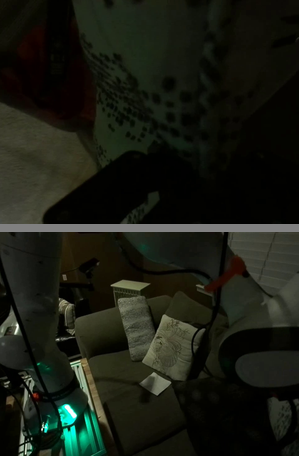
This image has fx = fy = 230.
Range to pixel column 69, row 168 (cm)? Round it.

Pixel column 69, row 168 sits about 147 centimeters away.

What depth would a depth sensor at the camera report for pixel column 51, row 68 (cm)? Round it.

About 61 centimeters from the camera.

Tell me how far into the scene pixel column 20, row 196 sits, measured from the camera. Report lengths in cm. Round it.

Close to 138 centimeters.

